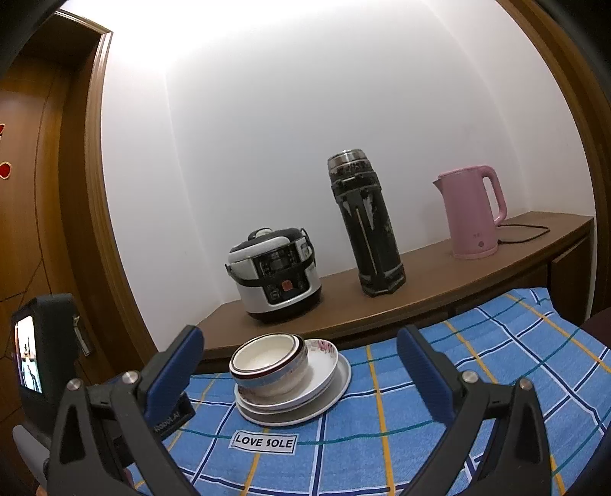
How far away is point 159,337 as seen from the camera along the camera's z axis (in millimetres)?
546

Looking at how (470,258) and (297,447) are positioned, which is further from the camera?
(470,258)

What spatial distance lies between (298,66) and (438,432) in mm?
1112

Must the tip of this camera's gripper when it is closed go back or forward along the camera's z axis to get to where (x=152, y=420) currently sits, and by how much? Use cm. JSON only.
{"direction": "back", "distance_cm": 7.4}

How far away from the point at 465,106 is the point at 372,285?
0.869m

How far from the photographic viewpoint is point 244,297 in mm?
561

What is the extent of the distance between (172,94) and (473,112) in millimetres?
1355

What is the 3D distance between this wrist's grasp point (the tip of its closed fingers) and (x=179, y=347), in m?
0.068

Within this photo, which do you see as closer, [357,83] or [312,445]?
[312,445]

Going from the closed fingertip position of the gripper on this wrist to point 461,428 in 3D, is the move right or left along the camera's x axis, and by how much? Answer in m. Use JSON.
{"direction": "right", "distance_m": 0.046}

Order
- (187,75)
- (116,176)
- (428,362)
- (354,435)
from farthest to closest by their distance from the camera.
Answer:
(187,75) > (116,176) > (354,435) > (428,362)

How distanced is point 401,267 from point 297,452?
0.447m

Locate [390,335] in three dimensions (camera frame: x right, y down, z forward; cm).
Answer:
(18.4, 14.9, 42.7)

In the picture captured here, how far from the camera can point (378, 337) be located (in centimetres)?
43.3

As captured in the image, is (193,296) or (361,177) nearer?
(361,177)

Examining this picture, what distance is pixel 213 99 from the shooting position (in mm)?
769

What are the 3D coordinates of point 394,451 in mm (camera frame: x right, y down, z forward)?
(105, 207, 175)

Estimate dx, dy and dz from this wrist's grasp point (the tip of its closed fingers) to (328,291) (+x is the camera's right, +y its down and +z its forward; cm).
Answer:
(8.4, 5.0, 52.6)

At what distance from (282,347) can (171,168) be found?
0.813 metres

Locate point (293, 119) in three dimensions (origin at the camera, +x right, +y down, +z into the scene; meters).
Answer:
(-0.019, -0.519, 0.748)

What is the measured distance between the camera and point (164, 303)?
60.6 cm

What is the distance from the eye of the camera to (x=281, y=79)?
0.718 metres

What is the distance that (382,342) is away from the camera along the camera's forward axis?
40.7 centimetres

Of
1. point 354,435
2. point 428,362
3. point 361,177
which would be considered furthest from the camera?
point 361,177

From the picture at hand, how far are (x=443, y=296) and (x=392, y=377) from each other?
0.671ft

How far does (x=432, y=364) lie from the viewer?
7.3 centimetres

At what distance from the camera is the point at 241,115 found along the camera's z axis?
2.526 ft
